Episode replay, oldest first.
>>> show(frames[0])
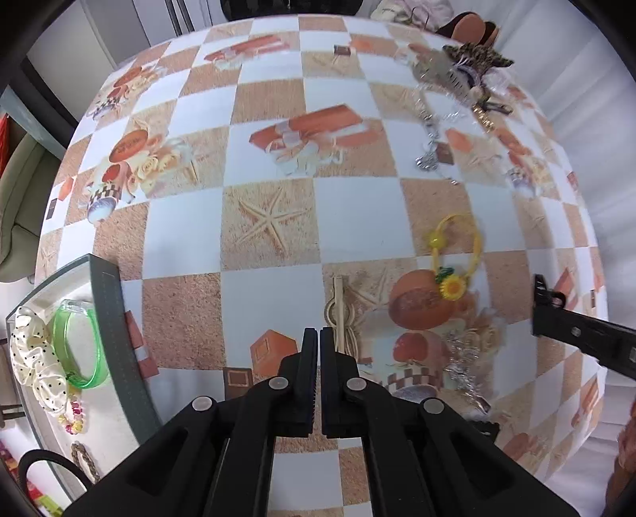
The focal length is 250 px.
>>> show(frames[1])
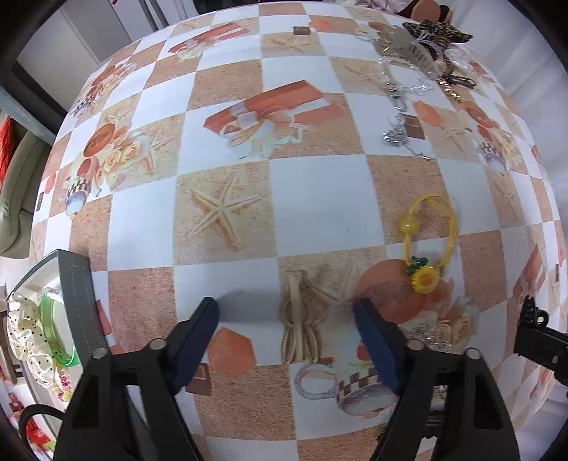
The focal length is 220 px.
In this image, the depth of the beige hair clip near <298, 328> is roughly 119 mm.
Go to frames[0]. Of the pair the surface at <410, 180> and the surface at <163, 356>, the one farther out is the surface at <410, 180>.
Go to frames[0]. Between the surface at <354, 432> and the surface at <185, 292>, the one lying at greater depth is the surface at <185, 292>.
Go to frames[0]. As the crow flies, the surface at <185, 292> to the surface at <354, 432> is 137 mm.
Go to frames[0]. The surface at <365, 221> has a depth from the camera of 166 mm.
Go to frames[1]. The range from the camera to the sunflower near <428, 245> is 126 mm.
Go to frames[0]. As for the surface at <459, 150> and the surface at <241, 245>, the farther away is the surface at <459, 150>.
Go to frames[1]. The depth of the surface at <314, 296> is 122 mm.
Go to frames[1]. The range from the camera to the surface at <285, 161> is 137 mm.
